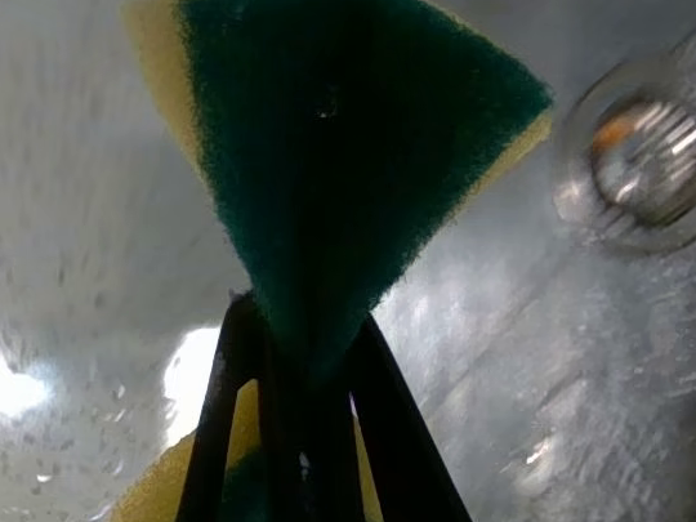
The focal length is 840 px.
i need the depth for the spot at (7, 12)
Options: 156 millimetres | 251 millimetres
251 millimetres
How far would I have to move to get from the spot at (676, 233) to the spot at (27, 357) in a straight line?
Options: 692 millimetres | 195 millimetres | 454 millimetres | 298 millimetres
454 millimetres
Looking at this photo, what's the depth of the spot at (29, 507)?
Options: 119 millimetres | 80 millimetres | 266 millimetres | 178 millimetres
266 millimetres
